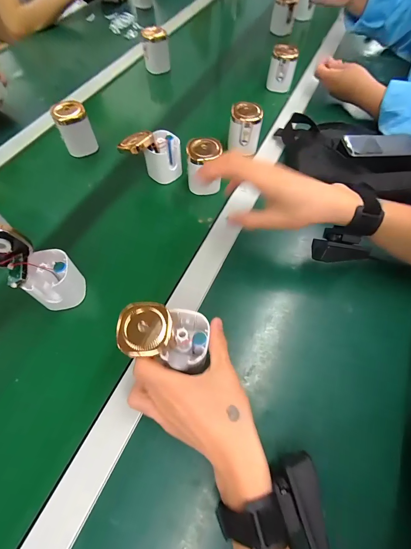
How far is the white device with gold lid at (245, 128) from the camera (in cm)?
50.4
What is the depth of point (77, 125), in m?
0.466
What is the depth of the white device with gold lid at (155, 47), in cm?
64.6
